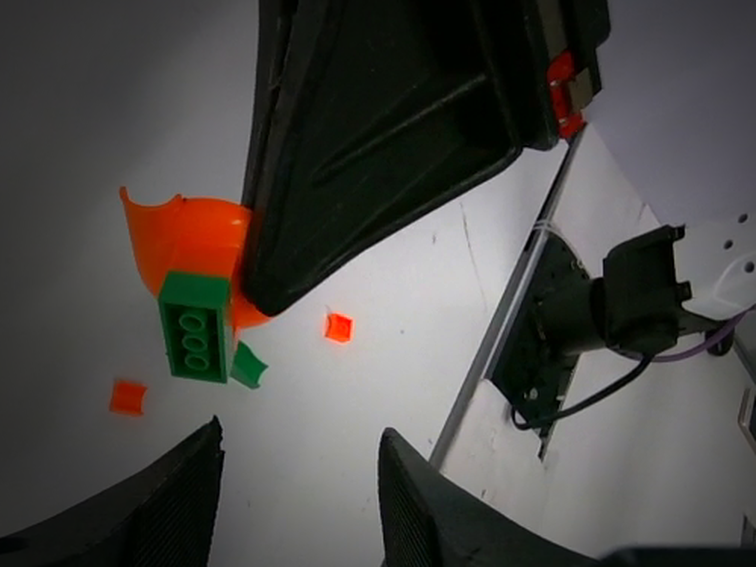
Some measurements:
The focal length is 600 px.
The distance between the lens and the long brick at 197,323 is 14.8 centimeters.
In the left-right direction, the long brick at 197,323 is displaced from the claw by 2.5 centimeters left.
